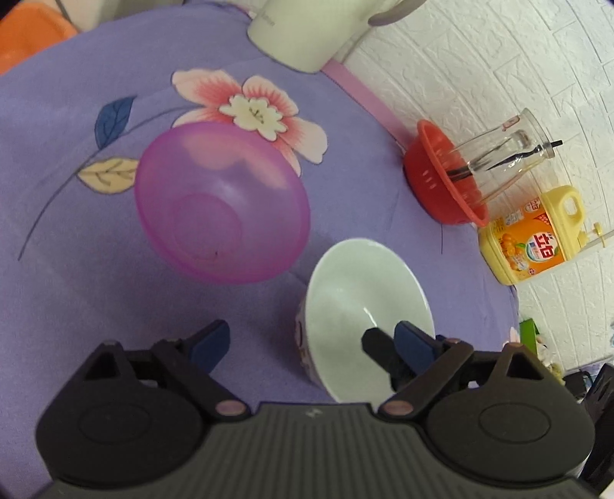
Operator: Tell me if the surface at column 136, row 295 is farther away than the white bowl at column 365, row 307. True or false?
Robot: False.
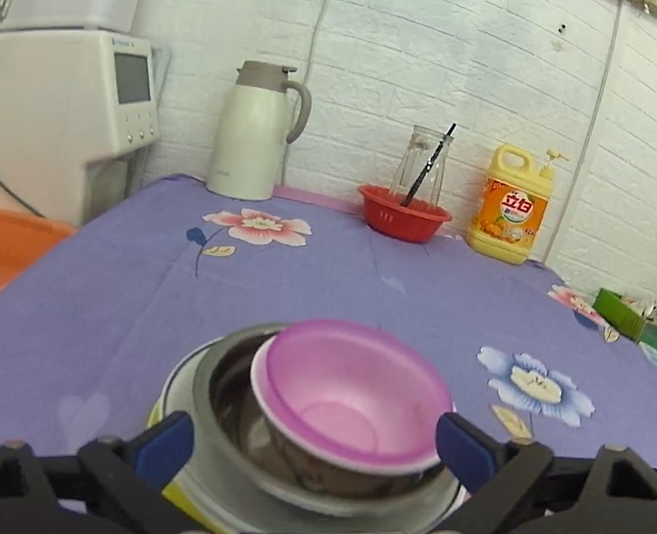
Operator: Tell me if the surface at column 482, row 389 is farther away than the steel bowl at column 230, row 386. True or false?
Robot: True.
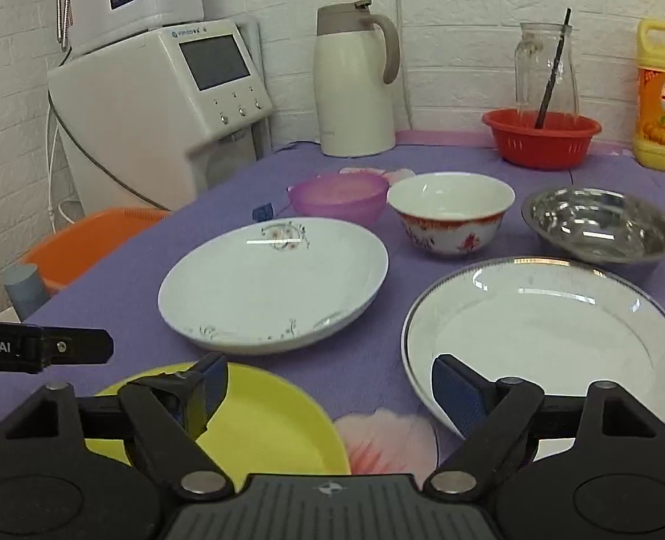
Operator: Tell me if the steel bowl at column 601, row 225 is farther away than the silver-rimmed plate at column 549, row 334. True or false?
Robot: True.
